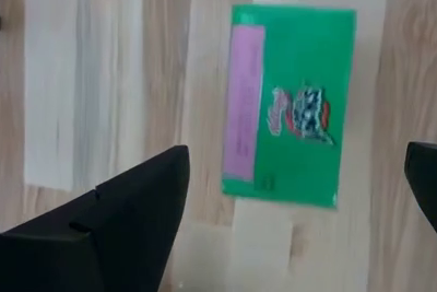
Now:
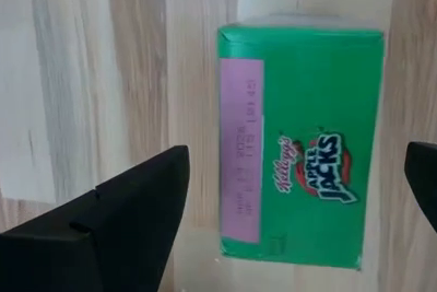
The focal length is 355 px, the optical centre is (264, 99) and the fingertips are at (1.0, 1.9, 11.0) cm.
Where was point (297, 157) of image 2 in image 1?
[287, 105]
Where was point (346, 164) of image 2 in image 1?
[325, 111]
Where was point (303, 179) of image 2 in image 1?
[290, 123]
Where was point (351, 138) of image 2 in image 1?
[329, 91]
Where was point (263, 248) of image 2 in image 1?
[257, 186]
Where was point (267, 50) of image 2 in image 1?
[268, 21]
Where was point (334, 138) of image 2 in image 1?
[317, 91]
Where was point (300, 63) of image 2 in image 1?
[293, 31]
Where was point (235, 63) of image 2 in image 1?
[243, 29]
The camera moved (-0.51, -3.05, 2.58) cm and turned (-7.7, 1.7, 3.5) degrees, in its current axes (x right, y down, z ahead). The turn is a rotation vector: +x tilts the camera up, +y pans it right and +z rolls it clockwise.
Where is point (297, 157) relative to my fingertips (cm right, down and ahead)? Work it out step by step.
In image 1: (287, 105)
Lens distortion: small
Without the rotation = (287, 105) rotated by (7.7, -1.7, -3.5) degrees = (275, 56)
Disparity in y = 56 - 157 = -101 px
Pixels from centre = 56 - 99 = -43 px
Depth = (focal length * move down - pixels from centre * move ahead) / disparity = (355 * (-3.05) - (-43) * 2.58) / (-101) = (-1082.75 - (-110.94)) / (-101) = -971.81 / (-101) = 9.6 cm
Right of the camera = (x - centre x) * depth / focal length = (297 - 264) * 9.6 / 355 = 0.9 cm
Down from the camera = (y - centre y) * depth / focal length = (157 - 99) * 9.6 / 355 = 1.6 cm
From the fingertips = (right, down, depth) - fingertips = (0.9, 1.6, 9.6) - (1.0, 1.9, 11.0) = (-0.1, -0.3, -1.4) cm
Would closing now pinch that exact spot? yes
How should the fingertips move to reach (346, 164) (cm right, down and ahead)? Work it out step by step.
In image 1: (325, 111)
Lens distortion: small
Without the rotation = (325, 111) rotated by (7.7, -1.7, -3.5) degrees = (314, 60)
Disparity in y = 60 - 164 = -104 px
Pixels from centre = 60 - 99 = -39 px
Depth = (focal length * move down - pixels from centre * move ahead) / disparity = (355 * (-3.05) - (-39) * 2.58) / (-104) = (-1082.75 - (-100.62)) / (-104) = -982.13 / (-104) = 9.4 cm
Right of the camera = (x - centre x) * depth / focal length = (346 - 264) * 9.4 / 355 = 2.2 cm
Down from the camera = (y - centre y) * depth / focal length = (164 - 99) * 9.4 / 355 = 1.7 cm
From the fingertips = (right, down, depth) - fingertips = (2.2, 1.7, 9.4) - (1.0, 1.9, 11.0) = (1.2, -0.2, -1.6) cm
Would closing now pinch that exact spot? yes
